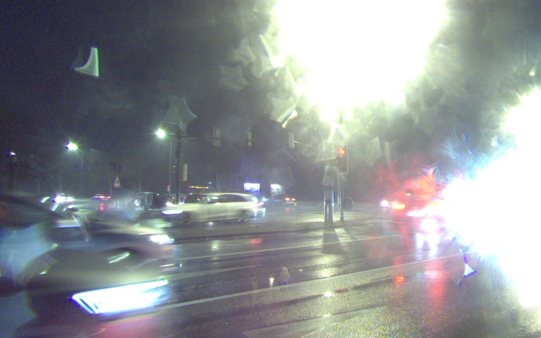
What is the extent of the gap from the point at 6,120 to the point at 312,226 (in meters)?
31.7

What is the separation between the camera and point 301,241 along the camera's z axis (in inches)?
417

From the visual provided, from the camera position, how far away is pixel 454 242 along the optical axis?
31.5 feet

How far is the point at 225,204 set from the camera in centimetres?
1821

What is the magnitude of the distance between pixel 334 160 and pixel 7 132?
2437 centimetres

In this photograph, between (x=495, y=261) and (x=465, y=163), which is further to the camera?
(x=465, y=163)

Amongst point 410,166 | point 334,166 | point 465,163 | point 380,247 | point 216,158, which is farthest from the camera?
point 216,158

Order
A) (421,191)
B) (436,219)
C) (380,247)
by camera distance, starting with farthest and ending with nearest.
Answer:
(421,191)
(436,219)
(380,247)

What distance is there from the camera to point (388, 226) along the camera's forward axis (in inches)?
432

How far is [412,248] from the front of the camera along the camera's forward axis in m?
8.90

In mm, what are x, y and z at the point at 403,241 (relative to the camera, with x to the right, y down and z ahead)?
(3727, 1952, 10310)

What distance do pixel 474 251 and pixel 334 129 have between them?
9.87 meters

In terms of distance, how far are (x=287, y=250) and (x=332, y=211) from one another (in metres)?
8.41

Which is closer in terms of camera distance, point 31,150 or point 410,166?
point 31,150

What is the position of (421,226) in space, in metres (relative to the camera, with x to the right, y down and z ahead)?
(4.00, 1.48, 9.69)

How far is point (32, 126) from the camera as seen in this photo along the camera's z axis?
36.1 metres

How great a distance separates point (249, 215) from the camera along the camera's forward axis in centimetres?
1892

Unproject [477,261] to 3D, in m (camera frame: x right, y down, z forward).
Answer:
(4.15, 1.78, 7.21)

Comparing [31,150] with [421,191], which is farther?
[31,150]

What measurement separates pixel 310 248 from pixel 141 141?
230ft

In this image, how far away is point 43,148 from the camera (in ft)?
112

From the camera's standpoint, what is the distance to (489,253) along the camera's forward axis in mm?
8083

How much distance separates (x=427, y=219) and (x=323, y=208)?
771cm
